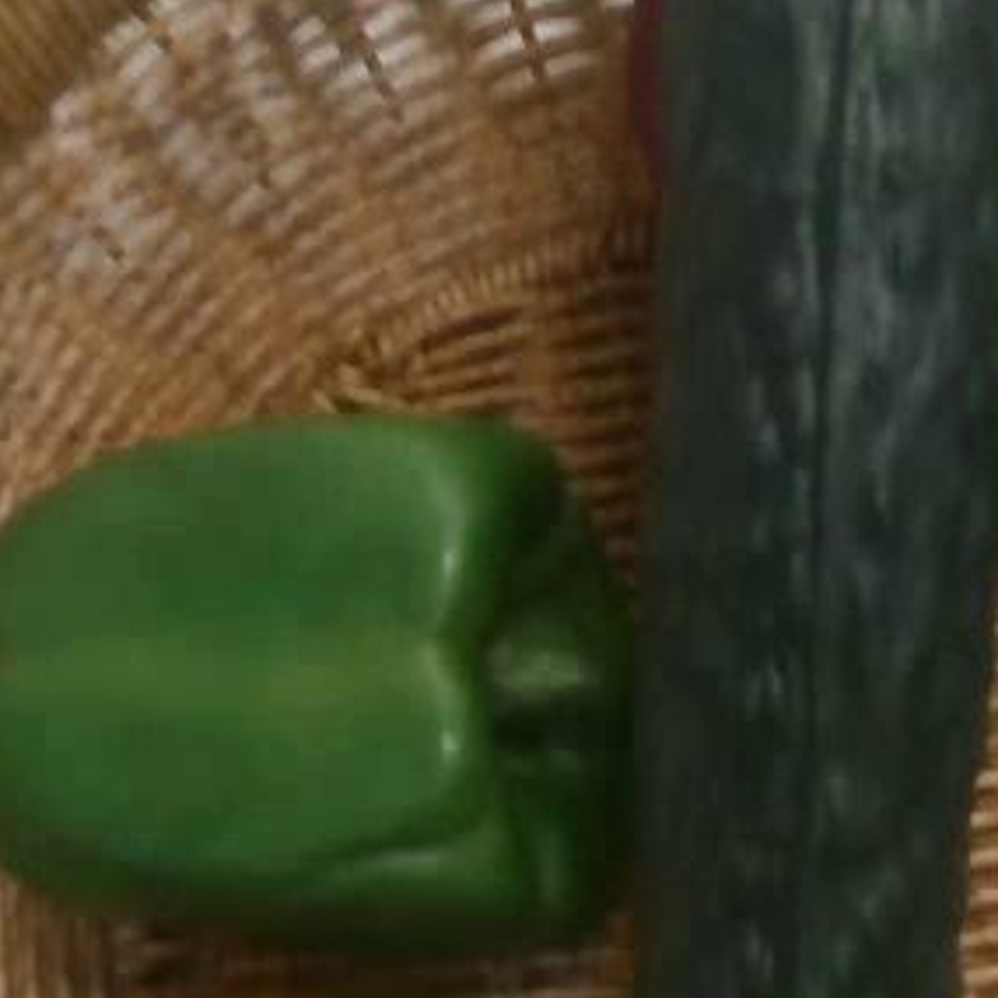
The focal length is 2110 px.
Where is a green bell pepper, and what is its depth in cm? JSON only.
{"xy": [295, 691], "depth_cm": 24.3}
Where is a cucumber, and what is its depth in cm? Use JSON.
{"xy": [849, 103], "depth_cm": 20.5}
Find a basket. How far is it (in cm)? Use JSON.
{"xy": [110, 208], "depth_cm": 31.0}
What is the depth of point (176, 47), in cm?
30.0
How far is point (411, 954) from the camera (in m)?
0.27
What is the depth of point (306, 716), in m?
0.24
